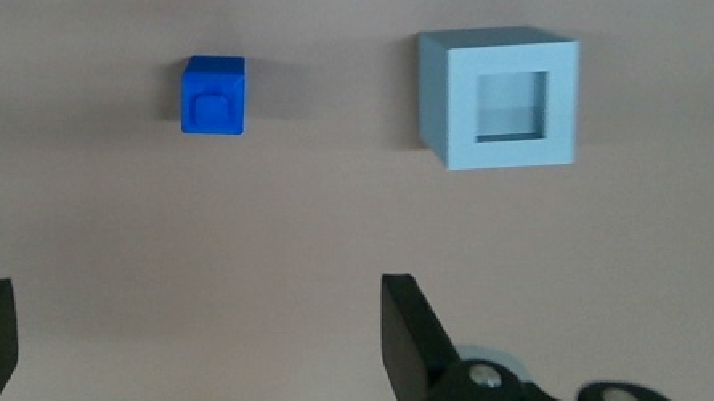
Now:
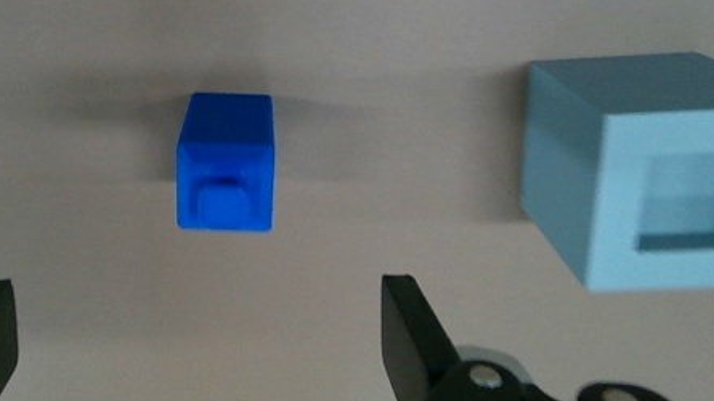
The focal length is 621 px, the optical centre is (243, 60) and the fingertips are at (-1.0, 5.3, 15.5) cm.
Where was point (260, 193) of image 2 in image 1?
[235, 105]
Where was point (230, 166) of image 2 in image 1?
[216, 86]
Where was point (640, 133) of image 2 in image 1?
[471, 61]
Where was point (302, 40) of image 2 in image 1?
[265, 19]
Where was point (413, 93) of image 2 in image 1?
[341, 56]
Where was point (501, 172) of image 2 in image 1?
[404, 113]
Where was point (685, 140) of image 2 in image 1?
[501, 65]
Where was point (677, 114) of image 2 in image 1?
[492, 48]
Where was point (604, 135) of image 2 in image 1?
[448, 63]
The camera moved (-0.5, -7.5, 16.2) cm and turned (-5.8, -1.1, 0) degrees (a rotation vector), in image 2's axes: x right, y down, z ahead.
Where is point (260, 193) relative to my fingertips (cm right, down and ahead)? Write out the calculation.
Same point in image 1: (235, 105)
Lens distortion: small
With the camera's turn undone = (235, 105) rotated by (5.8, 1.1, 0) degrees = (247, 42)
Shift in y = 42 - 193 = -151 px
Pixels from centre = 42 - 60 = -18 px
Depth = (focal length * move down - pixels from centre * move ahead) / shift = (621 * (-7.5) - (-18) * 16.2) / (-151) = (-4657.5 - (-291.6)) / (-151) = -4365.9 / (-151) = 28.9 cm
Right of the camera = (x - centre x) * depth / focal length = (260 - 243) * 28.9 / 621 = 0.8 cm
Down from the camera = (y - centre y) * depth / focal length = (193 - 60) * 28.9 / 621 = 6.2 cm
From the fingertips = (right, down, depth) - fingertips = (0.8, 6.2, 28.9) - (-1.0, 5.3, 15.5) = (1.8, 0.9, 13.4) cm
If I closed now, would that point be between the fingertips? no
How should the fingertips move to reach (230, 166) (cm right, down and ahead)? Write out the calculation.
Same point in image 1: (216, 86)
Lens distortion: small
With the camera's turn undone = (216, 86) rotated by (5.8, 1.1, 0) degrees = (228, 23)
Shift in y = 23 - 166 = -143 px
Pixels from centre = 23 - 60 = -37 px
Depth = (focal length * move down - pixels from centre * move ahead) / shift = (621 * (-7.5) - (-37) * 16.2) / (-143) = (-4657.5 - (-599.4)) / (-143) = -4058.1 / (-143) = 28.4 cm
Right of the camera = (x - centre x) * depth / focal length = (230 - 243) * 28.4 / 621 = -0.6 cm
Down from the camera = (y - centre y) * depth / focal length = (166 - 60) * 28.4 / 621 = 4.8 cm
From the fingertips = (right, down, depth) - fingertips = (-0.6, 4.8, 28.4) - (-1.0, 5.3, 15.5) = (0.4, -0.5, 12.9) cm
If I closed now, would that point be between the fingertips? no
